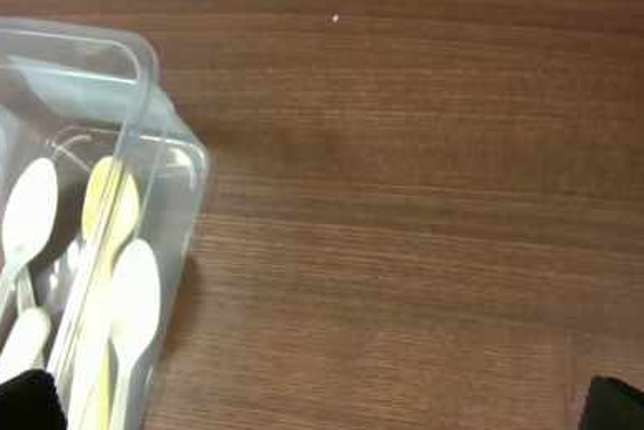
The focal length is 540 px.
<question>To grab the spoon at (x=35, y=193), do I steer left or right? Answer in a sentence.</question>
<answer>In the photo, the spoon at (x=35, y=193) is found to the left of the gripper.</answer>
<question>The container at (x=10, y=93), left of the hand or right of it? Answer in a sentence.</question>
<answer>For alignment with the container at (x=10, y=93), the direction of travel is left.</answer>
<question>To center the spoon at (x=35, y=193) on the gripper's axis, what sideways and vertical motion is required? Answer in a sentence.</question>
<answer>To center the spoon at (x=35, y=193) on the tool axis, the gripper moves 16.3 cm left and 5.1 cm down.</answer>
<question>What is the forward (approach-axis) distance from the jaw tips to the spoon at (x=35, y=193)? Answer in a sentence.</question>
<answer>In the gripper's forward direction, the gap from the tips to the spoon at (x=35, y=193) measures 20.6 cm.</answer>
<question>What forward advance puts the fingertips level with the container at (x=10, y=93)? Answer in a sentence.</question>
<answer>The remaining forward travel before the fingers are even with the container at (x=10, y=93) is 22.4 cm.</answer>
